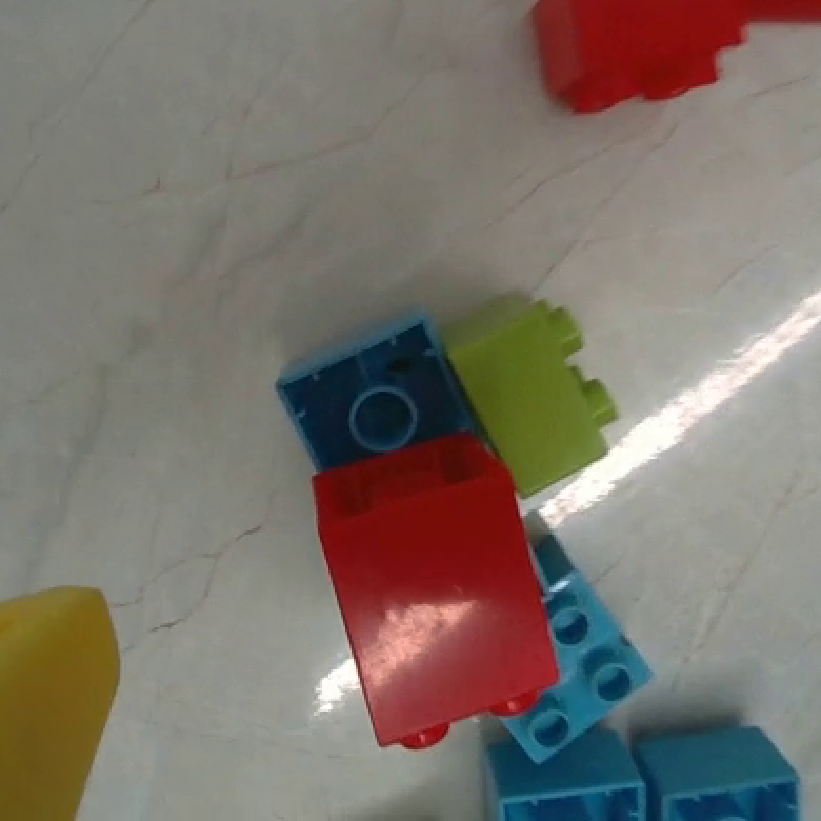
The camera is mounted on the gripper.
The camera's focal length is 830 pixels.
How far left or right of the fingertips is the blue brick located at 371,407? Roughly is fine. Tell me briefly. Roughly 2 cm left for the blue brick located at 371,407.
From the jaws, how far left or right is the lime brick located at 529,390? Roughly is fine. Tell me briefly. Estimate: 1 cm right.
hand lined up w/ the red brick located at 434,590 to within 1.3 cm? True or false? False.
